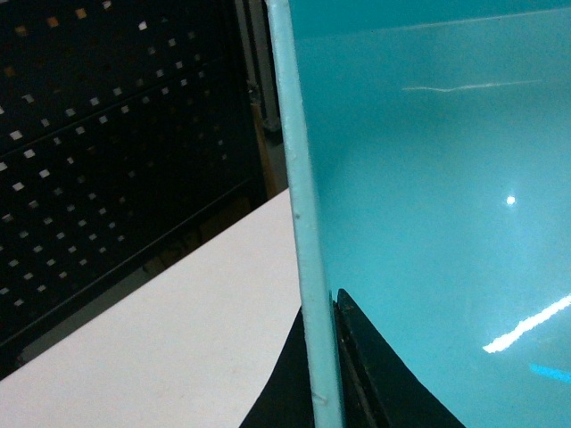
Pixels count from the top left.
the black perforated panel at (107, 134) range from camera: 59.3cm
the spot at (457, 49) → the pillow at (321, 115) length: not in the image
